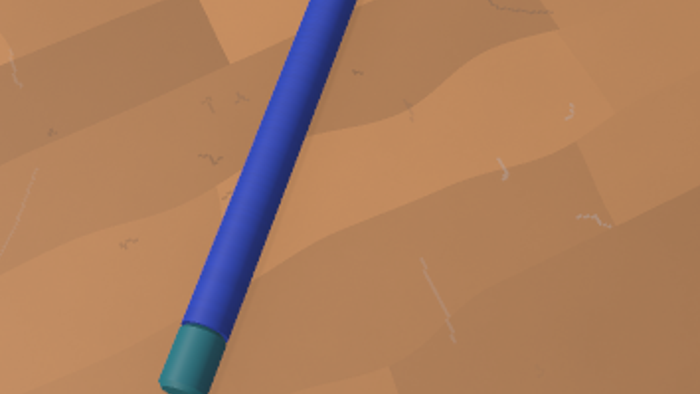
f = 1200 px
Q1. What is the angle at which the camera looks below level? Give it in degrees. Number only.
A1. 63

